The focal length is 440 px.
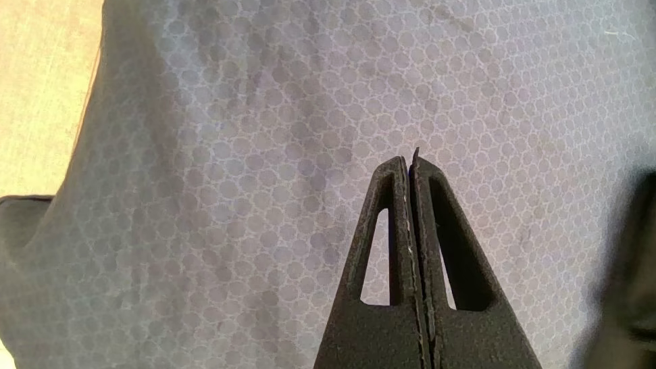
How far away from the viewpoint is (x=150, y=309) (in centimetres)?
18.0

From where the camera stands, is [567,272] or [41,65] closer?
[567,272]

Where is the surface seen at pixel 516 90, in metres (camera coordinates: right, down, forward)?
(0.094, -0.047, 0.210)

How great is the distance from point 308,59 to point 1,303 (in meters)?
0.198

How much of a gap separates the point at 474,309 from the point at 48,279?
0.181m

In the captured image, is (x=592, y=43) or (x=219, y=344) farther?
(x=592, y=43)

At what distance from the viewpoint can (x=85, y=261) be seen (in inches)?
7.33

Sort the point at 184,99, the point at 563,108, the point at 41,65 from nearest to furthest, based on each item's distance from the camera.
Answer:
1. the point at 184,99
2. the point at 563,108
3. the point at 41,65

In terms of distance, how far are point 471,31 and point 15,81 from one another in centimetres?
68.5

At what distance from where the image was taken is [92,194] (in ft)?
0.615

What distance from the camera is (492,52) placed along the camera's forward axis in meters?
0.204

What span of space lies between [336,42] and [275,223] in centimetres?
7.7

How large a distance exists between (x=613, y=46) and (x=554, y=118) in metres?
0.062

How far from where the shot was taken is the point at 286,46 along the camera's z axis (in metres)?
0.176

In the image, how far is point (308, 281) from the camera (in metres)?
0.181

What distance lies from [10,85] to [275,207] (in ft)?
2.151

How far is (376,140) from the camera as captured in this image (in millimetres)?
185

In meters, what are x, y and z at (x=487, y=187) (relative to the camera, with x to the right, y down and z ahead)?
(0.078, 0.001, 0.207)

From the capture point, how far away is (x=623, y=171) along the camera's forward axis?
0.799 feet

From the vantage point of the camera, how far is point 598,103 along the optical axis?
231mm

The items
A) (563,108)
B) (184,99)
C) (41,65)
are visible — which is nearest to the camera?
(184,99)

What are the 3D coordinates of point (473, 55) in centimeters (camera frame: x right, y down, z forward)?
(6.8, -6.0, 20.0)
